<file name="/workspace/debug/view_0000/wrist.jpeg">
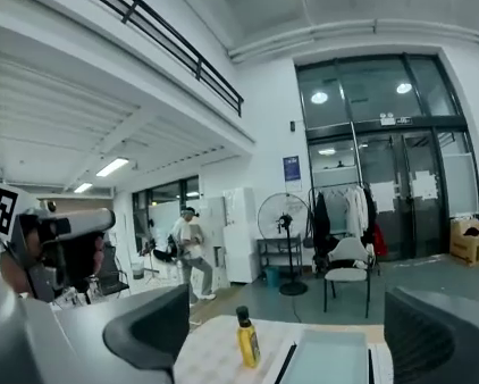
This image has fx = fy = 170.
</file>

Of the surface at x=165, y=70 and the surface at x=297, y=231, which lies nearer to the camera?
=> The surface at x=165, y=70
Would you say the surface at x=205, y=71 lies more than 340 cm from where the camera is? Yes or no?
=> No
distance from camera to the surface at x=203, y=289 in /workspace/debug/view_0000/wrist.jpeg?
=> 283 cm
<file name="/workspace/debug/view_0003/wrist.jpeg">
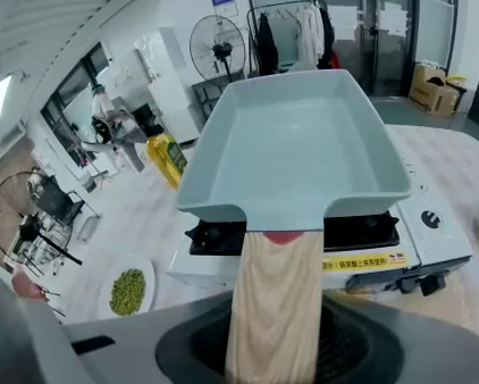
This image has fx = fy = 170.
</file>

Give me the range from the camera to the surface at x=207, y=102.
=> 278 cm
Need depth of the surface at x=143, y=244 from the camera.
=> 36 cm
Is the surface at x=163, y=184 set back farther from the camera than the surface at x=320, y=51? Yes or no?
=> No
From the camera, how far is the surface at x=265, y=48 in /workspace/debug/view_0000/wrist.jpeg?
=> 328 cm
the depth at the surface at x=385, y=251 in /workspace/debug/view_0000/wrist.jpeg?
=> 204 cm
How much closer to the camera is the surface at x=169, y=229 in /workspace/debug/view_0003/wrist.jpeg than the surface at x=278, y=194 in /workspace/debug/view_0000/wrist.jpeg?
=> 279 cm
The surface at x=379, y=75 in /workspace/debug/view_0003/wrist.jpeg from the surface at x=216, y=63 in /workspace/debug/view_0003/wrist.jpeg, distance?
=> 286 cm
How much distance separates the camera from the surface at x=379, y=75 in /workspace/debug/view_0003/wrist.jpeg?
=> 216 cm
